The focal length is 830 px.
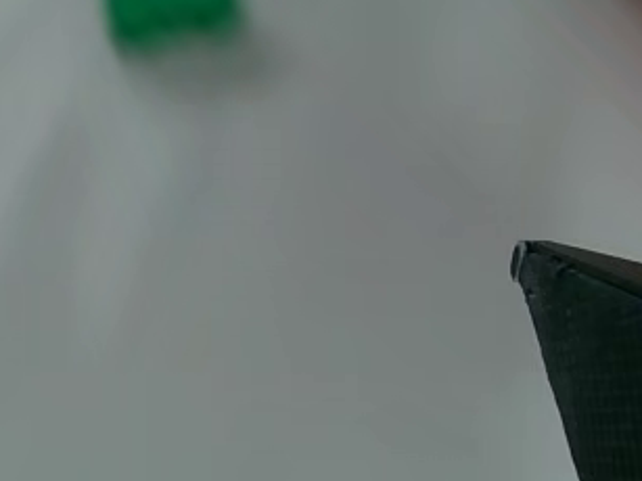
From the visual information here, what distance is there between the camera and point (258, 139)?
192 mm

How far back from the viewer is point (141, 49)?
0.657 feet

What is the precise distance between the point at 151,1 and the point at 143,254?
0.06 m

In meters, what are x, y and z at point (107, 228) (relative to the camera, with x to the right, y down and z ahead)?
(-0.047, -0.002, 0.179)

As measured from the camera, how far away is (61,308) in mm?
169

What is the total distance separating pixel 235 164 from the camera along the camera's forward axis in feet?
0.62

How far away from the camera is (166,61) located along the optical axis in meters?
0.20

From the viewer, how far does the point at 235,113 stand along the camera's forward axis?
0.19 m

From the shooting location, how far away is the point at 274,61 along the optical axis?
201 mm

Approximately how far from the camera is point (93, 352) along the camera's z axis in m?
0.17

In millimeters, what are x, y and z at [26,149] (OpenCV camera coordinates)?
(-69, -21, 186)

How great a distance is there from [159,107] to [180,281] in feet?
0.15

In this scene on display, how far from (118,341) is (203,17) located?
0.273 feet

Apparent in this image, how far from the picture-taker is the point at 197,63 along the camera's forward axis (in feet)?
0.66

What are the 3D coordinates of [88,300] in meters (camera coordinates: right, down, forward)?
(-0.049, 0.013, 0.171)
